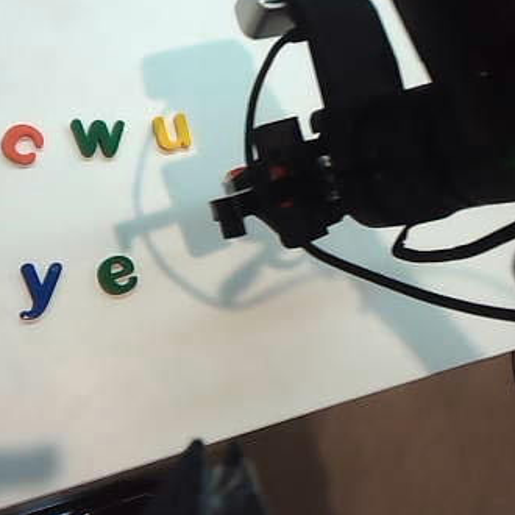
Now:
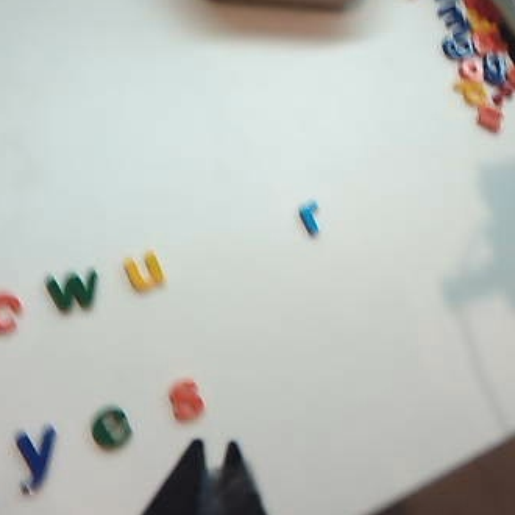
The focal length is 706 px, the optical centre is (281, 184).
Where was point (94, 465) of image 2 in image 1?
[96, 305]
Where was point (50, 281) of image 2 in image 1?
[76, 124]
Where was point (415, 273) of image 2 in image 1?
hidden
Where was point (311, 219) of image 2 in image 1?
hidden
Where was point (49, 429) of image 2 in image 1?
[56, 265]
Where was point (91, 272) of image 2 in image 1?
[118, 122]
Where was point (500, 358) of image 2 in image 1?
[499, 283]
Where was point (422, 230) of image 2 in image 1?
hidden
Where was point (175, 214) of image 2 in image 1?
[210, 82]
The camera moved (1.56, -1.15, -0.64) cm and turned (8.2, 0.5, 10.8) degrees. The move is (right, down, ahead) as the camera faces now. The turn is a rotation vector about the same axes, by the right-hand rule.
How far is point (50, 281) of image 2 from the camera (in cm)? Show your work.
Match in image 1: (76, 124)
Lens distortion: small
With the camera's turn undone = (76, 124) rotated by (-8.2, -0.5, -10.8) degrees = (71, 265)
Shift in x = 71 − 50 = 21 px
Pixels from centre = 71 − 281 = -210 px
Depth = (focal length × move right − pixels from centre × move ahead) ÷ shift = (706 × 1.56 − (-210) × (-0.64)) ÷ 21 = (1101.36 − 134.4) ÷ 21 = 966.96 ÷ 21 = 46.0 cm
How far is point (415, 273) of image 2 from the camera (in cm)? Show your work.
Match in image 1: hidden, so can't triangulate
Depth by eye ≈ 56.7 cm
